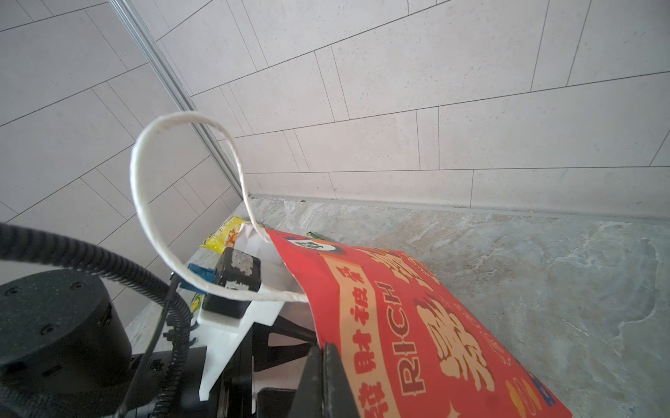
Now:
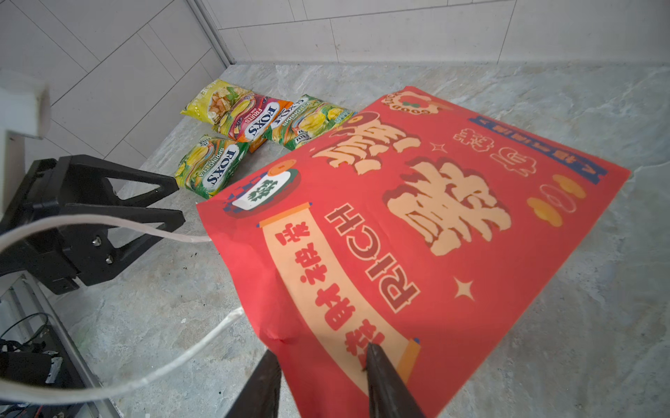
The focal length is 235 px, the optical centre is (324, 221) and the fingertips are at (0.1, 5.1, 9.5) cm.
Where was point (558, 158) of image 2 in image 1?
[523, 368]
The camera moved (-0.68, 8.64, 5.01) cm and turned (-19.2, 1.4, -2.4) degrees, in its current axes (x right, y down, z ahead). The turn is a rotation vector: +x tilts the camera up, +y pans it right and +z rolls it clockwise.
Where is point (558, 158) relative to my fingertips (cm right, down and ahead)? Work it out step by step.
In image 1: (523, 368)
Lens distortion: small, but non-square pixels can throw off triangulation
Depth by eye ≈ 16.2 cm
Right of the camera ≈ 16.1 cm
Down from the camera ≈ -4.1 cm
From the fingertips = (right, down, depth) - fingertips = (16.1, -4.1, 16.2) - (0.1, 5.1, 9.5) = (16.0, -9.2, 6.7) cm
If I closed now, would that point be between the fingertips? no
